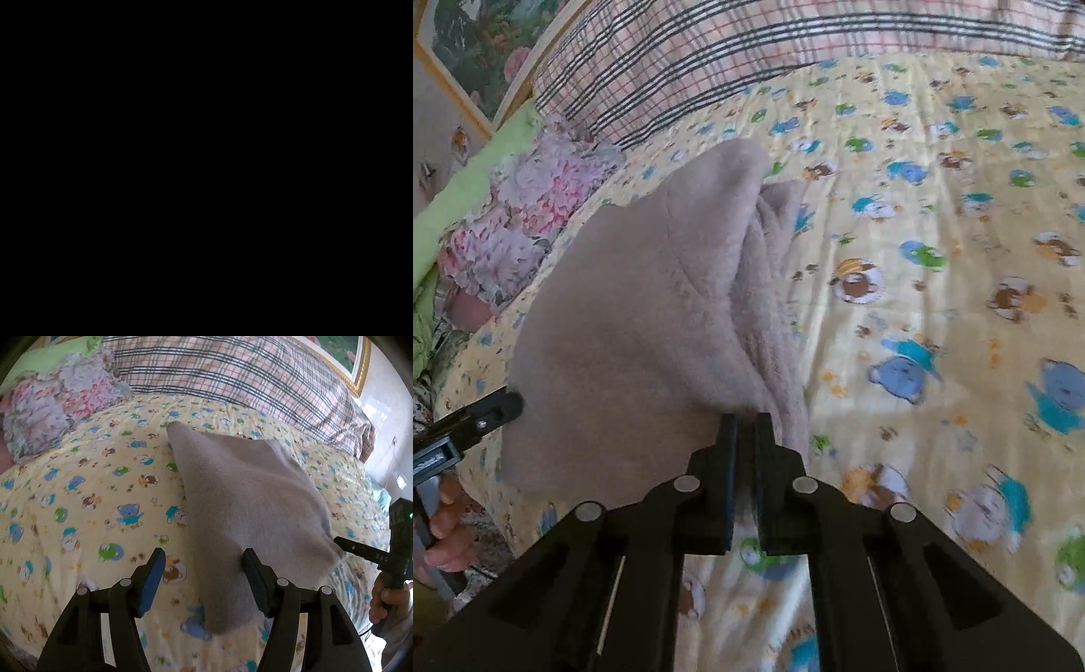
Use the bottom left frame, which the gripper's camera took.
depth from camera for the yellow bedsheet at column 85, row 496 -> 17.4 centimeters
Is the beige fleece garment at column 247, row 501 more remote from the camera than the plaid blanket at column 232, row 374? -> No
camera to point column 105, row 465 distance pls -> 22.1 centimeters
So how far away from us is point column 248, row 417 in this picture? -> 42.0 centimeters
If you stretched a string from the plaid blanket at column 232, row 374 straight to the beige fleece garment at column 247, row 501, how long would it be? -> 50.0 centimeters
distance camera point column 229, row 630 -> 9.5 centimeters
